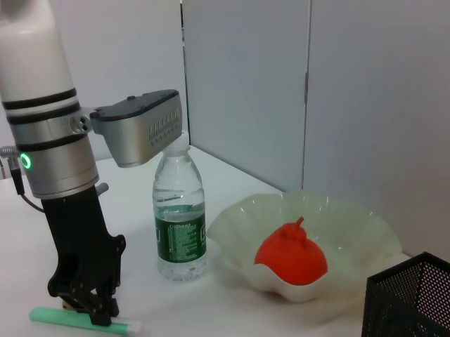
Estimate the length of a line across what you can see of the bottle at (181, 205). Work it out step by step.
Actual size ~ 5.9 cm
Edge pixels: (153, 208), (205, 204)
Size in the image = sqrt((205 - 153)**2 + (208 - 204)**2) = 52 px
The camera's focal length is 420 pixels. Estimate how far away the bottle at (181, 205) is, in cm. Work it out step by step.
Depth = focal length * actual size / size in the image = 420 * 5.9 / 52 = 47.7 cm
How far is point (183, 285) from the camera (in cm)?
50.3
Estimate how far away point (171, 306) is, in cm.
46.8
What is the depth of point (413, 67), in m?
0.493
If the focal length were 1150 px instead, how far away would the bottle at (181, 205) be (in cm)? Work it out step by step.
Depth = focal length * actual size / size in the image = 1150 * 5.9 / 52 = 130.5 cm
